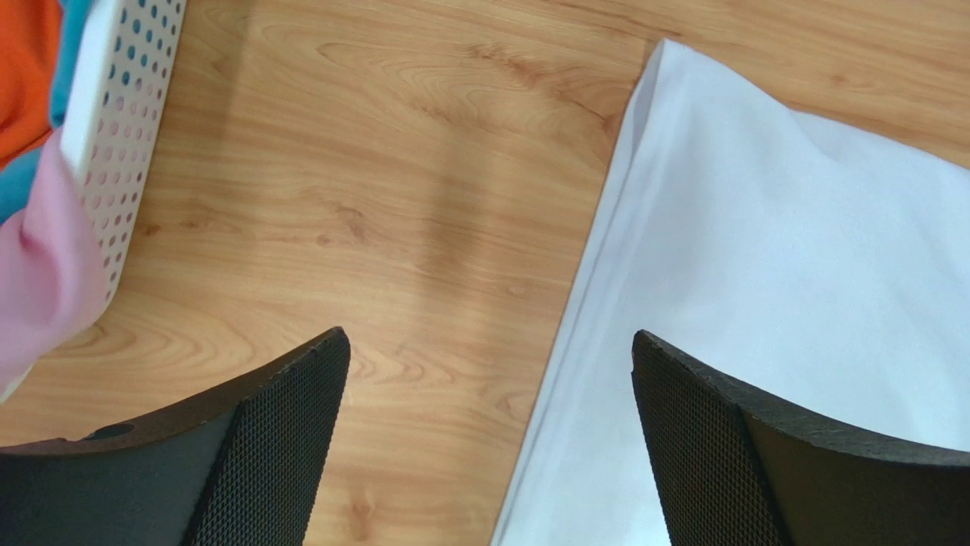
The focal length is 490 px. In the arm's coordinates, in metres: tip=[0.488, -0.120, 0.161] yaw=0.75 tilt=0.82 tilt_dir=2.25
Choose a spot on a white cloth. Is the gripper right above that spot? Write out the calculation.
White cloth: at (776, 252)
Where the gripper would land: (473, 294)
Error right in the picture ≈ 0.187 m
Error up in the picture ≈ 0.026 m
Picture right, in the arm's axes = (cos(yaw), sin(yaw)) = (cos(0.75), sin(0.75)) = (0.732, 0.682)
Picture up, in the arm's axes = (-sin(yaw), cos(yaw)) = (-0.682, 0.732)
Move = error right * picture right + error up * picture up = 0.187 * (0.732, 0.682) + 0.026 * (-0.682, 0.732) = (0.119, 0.147) m
Goal = tip + move = (0.488, -0.120) + (0.119, 0.147) = (0.607, 0.027) m
Distance to move = sqrt(0.119^2 + 0.147^2) = 0.189 m
Lined up (within 0.02 m)? 0.189 >= 0.02, so no
